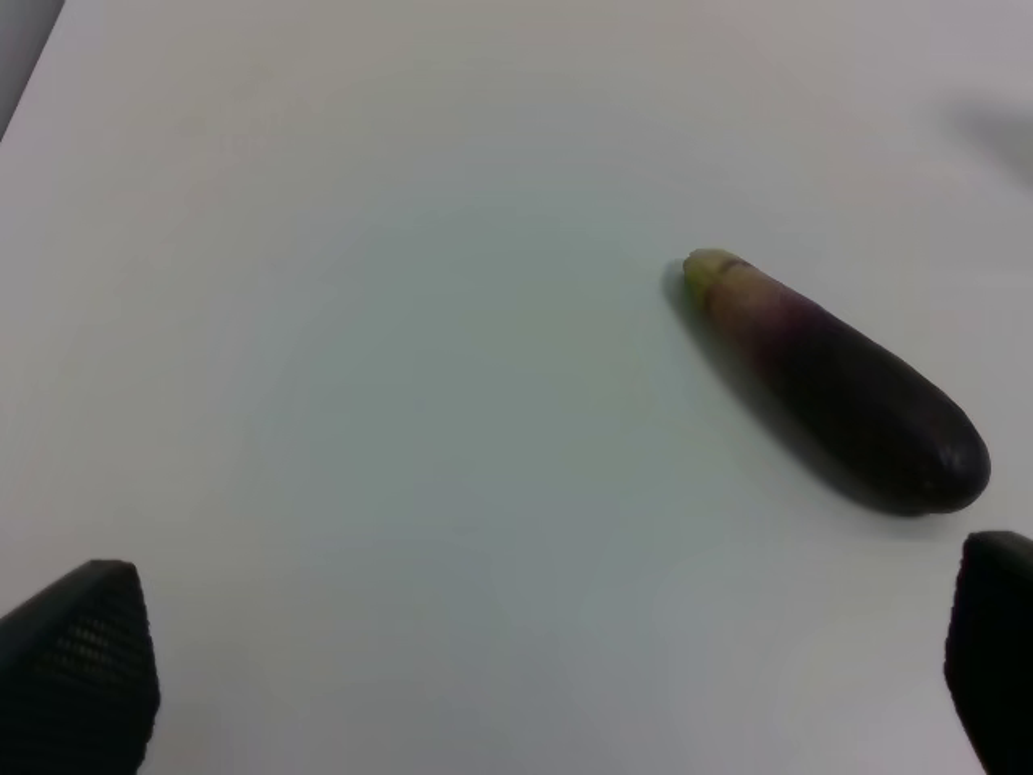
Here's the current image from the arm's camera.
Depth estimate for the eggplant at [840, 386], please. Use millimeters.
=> 392 mm
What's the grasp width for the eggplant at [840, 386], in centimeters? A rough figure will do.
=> 4 cm
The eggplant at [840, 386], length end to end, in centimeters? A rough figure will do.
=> 15 cm
